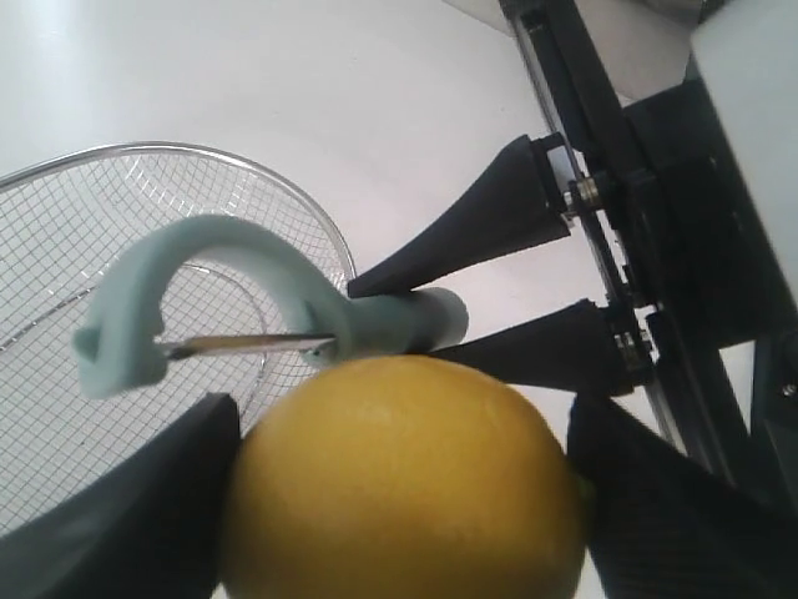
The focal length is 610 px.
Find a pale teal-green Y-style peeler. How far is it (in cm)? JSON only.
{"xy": [337, 330], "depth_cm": 14.7}
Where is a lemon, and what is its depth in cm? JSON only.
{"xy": [403, 477], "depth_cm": 8.7}
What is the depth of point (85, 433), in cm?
31.0
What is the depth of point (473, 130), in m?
0.55
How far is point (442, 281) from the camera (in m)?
0.44
